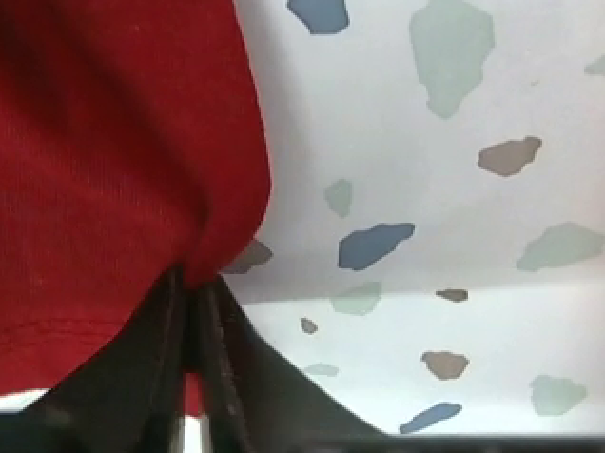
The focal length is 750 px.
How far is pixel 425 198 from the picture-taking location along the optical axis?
136 mm

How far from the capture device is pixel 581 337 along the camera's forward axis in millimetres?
163

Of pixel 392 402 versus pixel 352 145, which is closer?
pixel 352 145

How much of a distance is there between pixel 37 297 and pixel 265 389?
0.071 m

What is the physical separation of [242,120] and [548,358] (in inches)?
3.52

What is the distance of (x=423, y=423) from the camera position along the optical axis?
0.597 feet

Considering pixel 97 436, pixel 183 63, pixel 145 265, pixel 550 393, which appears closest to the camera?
pixel 97 436

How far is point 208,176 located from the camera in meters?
0.125

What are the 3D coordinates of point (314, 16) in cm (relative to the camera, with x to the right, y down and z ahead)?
(0.2, -3.1, 11.2)

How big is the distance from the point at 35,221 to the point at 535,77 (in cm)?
8.6

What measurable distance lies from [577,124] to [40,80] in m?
0.086

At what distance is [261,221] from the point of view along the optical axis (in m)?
0.138

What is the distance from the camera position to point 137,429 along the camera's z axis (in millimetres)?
74

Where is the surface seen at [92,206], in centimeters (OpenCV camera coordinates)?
(-3.6, -0.3, 12.4)

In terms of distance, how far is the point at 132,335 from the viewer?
0.106 m

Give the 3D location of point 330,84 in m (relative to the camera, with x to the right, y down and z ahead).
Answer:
(0.004, -0.022, 0.120)

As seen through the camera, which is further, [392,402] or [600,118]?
[392,402]

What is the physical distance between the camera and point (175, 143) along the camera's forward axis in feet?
0.399

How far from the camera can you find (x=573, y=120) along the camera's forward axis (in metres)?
0.126

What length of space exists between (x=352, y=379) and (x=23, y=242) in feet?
0.259

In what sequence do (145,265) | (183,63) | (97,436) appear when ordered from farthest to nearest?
1. (145,265)
2. (183,63)
3. (97,436)

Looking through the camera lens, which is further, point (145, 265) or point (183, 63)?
point (145, 265)

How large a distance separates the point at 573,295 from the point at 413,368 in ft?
0.118
